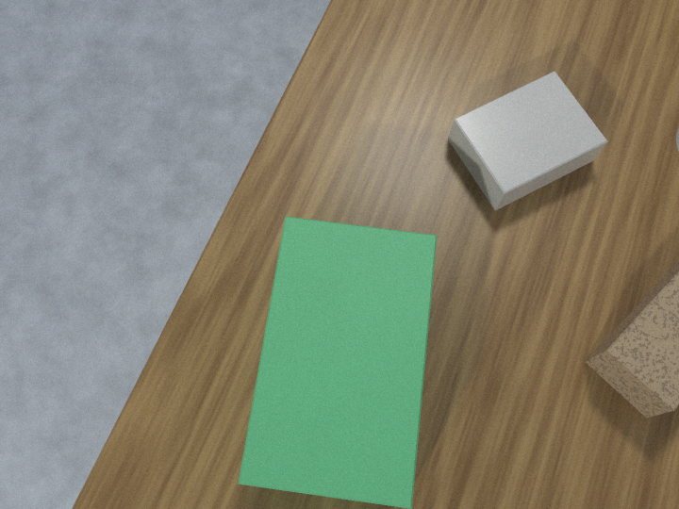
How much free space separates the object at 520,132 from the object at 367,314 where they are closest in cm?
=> 5
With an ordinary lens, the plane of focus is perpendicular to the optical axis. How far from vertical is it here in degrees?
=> 70
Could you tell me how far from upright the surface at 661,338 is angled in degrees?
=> 90
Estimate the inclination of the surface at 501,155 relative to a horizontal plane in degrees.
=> 0
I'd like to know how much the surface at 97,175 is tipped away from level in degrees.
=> 0
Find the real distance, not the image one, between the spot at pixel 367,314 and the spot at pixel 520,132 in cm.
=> 14
